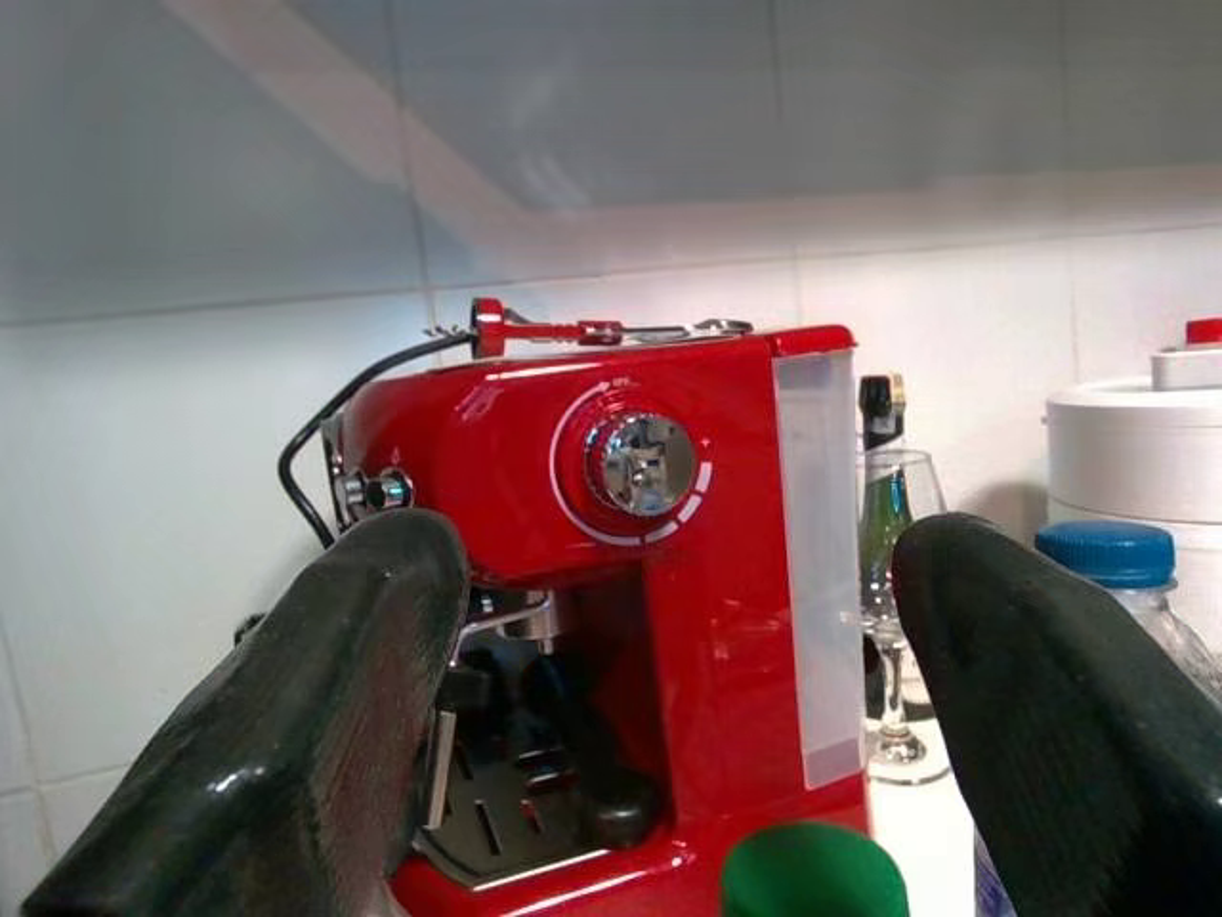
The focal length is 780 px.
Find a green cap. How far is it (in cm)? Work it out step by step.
Location: (863, 883)
Opposite edges: (724, 869), (896, 869)
Size in the image = 896 - 724 = 172 px
True size ≈ 2.9 cm
Depth = focal length * true size / size in the image = 780 * 2.9 / 172 = 13.2 cm
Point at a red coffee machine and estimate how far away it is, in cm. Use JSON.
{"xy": [652, 698], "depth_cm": 38.1}
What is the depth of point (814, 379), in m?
0.375
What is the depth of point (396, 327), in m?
0.526
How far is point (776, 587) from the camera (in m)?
0.367
